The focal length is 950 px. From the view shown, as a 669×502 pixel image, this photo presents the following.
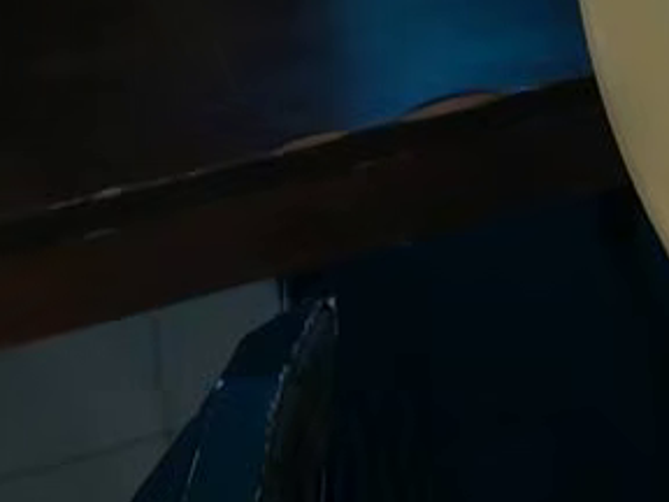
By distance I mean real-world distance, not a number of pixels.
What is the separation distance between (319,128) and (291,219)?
0.034m

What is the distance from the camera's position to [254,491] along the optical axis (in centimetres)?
7.8

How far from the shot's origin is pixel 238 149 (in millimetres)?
311

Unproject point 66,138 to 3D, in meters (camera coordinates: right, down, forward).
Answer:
(-0.092, -0.040, 0.340)

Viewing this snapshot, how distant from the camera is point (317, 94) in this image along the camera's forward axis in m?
0.326

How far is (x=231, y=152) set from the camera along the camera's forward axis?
0.311 meters

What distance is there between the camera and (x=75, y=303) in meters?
0.332

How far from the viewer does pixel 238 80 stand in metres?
0.346

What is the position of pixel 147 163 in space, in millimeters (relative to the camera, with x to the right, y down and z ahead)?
(-60, -29, 316)

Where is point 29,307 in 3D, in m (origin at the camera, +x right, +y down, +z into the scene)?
(-0.101, 0.018, 0.330)

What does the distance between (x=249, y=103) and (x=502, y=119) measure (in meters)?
0.088

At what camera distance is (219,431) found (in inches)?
3.33

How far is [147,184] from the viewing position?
30.9cm

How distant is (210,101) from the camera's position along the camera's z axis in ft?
1.112
